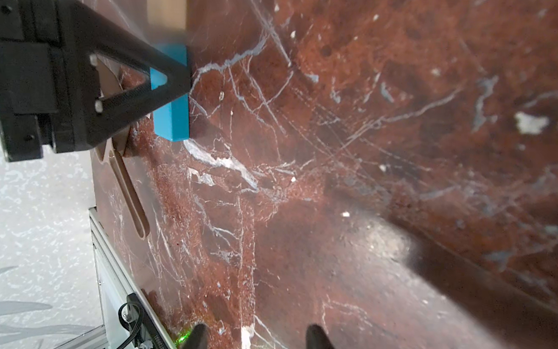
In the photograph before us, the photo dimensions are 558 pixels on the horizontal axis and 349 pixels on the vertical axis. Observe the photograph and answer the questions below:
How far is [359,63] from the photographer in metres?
0.11

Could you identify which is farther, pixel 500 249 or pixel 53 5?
pixel 53 5

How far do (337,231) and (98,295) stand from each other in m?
0.66

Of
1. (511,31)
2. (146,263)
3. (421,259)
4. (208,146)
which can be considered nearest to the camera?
(511,31)

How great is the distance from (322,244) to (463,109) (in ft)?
0.25

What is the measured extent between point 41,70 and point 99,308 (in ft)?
2.17

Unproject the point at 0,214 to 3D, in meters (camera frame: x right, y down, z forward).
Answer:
(-0.446, 0.060, 0.420)

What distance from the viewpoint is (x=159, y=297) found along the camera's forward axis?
0.32 meters

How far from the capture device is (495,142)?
88mm

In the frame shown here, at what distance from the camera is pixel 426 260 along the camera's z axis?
10.7 cm

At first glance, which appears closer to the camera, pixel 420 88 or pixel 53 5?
pixel 420 88

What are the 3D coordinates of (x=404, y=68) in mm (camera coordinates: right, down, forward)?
(42, -33, 100)

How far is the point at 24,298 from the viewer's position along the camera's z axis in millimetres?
487

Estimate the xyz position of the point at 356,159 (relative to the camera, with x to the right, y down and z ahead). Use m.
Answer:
(0.031, -0.006, 0.118)

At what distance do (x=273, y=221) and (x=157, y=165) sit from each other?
14.9 centimetres

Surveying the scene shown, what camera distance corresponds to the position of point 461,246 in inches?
3.88

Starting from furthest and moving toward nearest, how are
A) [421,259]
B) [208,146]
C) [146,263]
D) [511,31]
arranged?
1. [146,263]
2. [208,146]
3. [421,259]
4. [511,31]

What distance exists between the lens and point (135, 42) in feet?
0.49

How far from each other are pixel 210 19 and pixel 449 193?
0.15 m

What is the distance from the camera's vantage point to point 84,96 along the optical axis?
0.13 meters

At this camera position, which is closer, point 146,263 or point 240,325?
point 240,325

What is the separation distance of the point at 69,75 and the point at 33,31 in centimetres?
2.0

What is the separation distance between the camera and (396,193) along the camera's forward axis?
0.11 m
